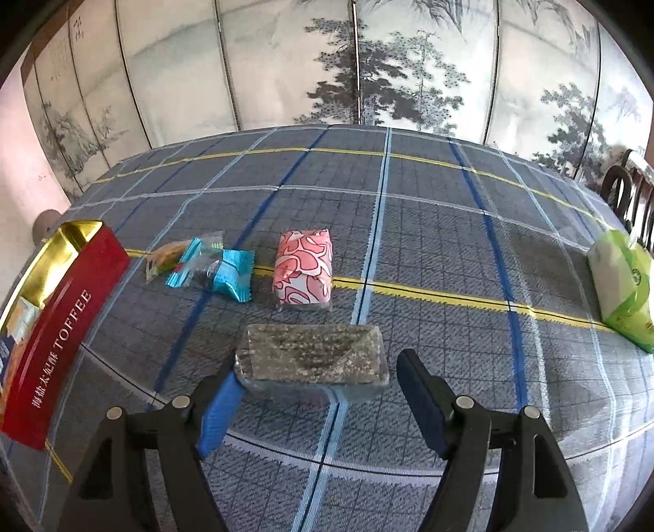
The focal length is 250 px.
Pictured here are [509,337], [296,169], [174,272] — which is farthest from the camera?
[296,169]

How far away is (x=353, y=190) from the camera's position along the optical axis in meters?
0.23

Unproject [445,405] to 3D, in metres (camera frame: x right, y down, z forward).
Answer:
(0.040, 0.040, 0.068)

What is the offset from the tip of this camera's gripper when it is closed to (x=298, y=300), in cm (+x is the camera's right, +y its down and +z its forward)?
(-1.4, -2.7, 0.9)

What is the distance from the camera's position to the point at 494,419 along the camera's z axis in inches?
2.40

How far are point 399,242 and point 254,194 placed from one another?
0.15m

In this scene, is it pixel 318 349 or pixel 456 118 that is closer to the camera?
pixel 318 349

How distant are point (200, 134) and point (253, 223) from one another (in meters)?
1.01

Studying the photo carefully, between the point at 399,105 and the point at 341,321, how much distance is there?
0.84 metres

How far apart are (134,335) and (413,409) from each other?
0.18m

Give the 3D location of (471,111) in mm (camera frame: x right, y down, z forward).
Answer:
(526, -608, 616)

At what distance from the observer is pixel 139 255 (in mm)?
198

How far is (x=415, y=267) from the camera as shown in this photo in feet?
0.54

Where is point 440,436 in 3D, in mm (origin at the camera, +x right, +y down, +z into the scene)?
(36, 47, 61)

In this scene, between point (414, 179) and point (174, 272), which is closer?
point (174, 272)

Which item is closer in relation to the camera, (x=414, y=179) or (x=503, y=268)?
(x=503, y=268)

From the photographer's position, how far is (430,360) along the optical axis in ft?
0.40

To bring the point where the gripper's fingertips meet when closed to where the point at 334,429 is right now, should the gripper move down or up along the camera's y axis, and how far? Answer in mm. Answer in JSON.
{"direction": "down", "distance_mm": 32}

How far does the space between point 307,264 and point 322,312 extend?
30 millimetres

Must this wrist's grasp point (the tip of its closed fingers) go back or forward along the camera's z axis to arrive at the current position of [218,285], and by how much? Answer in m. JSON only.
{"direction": "forward", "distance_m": 0.021}

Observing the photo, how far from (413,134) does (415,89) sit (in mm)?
494

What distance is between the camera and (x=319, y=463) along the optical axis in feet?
0.31

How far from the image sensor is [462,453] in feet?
0.16

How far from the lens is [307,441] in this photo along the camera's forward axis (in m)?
0.10

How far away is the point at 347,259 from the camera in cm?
17.3

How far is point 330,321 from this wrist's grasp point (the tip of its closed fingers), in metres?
0.02

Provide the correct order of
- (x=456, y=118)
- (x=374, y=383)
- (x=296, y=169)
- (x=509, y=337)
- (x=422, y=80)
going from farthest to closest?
(x=456, y=118)
(x=422, y=80)
(x=296, y=169)
(x=509, y=337)
(x=374, y=383)
